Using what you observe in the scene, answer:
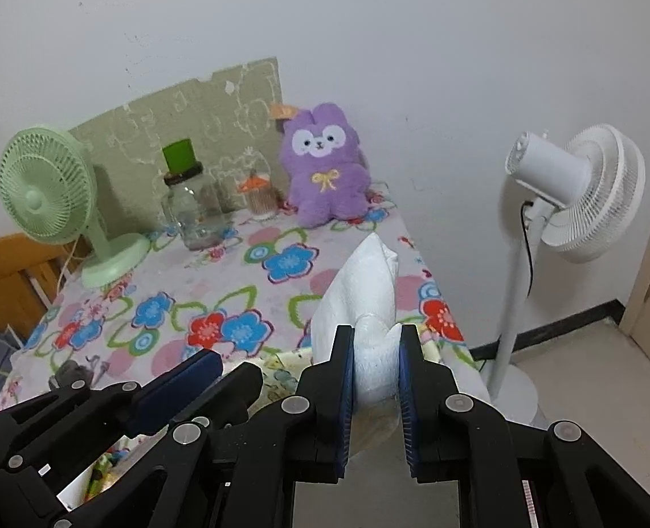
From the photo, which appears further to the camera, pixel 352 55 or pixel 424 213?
pixel 424 213

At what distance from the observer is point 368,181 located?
1.880 ft

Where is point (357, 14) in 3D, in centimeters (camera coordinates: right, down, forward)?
(4.3, -44.5, 51.2)

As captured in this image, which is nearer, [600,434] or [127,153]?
[127,153]

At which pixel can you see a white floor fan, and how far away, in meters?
[576,193], 0.510 meters

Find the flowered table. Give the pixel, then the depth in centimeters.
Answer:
(240, 290), 47.0 centimeters

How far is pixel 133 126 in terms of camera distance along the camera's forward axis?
1.958ft

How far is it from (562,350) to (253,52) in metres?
1.305

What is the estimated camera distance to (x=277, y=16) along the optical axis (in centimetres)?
50.9

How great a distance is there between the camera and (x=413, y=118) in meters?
0.626

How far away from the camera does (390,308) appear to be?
0.126 m

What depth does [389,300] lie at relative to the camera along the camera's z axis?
128 mm

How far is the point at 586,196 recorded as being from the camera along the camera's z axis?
1.608 ft

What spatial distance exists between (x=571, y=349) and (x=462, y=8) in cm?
115.8

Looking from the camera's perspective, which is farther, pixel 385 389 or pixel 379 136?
pixel 379 136

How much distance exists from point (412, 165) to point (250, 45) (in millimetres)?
400

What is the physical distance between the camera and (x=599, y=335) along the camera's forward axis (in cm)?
101.3

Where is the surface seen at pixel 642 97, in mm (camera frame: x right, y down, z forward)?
(820, -439, 556)

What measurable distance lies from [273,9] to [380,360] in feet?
2.065
